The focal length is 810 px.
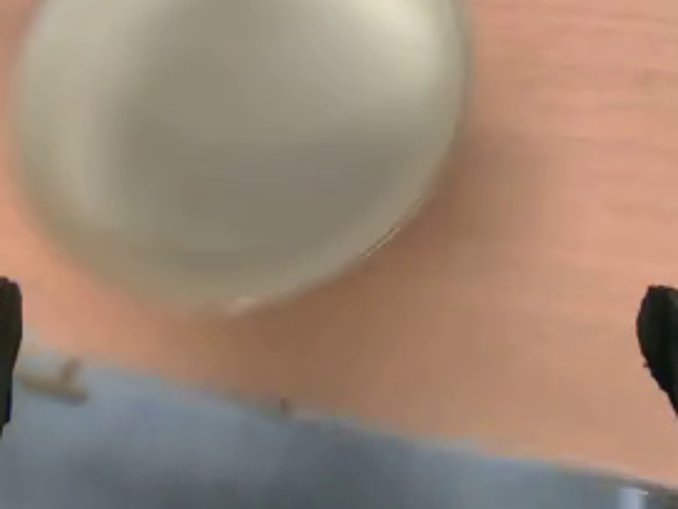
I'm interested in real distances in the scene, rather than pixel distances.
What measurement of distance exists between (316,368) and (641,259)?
0.337ft

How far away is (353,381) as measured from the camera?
246 mm

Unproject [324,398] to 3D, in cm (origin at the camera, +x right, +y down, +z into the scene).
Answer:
(-0.5, 4.4, 24.4)

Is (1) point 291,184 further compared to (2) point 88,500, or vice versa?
(2) point 88,500

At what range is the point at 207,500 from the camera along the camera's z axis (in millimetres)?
985

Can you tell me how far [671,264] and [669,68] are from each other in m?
0.067

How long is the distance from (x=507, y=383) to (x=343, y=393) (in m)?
0.048

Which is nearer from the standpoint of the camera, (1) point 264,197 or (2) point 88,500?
(1) point 264,197

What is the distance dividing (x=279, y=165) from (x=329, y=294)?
0.160 feet

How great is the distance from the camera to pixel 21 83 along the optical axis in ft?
0.941

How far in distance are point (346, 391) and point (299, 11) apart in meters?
0.139

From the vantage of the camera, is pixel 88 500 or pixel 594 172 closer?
pixel 594 172

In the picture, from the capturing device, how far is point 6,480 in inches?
40.63

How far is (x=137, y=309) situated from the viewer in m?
0.262

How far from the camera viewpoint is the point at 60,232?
264 millimetres

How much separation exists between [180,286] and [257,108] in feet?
0.227

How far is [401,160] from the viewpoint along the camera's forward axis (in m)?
0.270

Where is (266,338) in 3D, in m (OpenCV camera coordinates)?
(-0.023, 0.027, 0.254)

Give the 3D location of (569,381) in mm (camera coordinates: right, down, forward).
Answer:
(67, 37, 240)

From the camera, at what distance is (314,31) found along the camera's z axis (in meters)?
0.293

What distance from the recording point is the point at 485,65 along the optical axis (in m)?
0.282
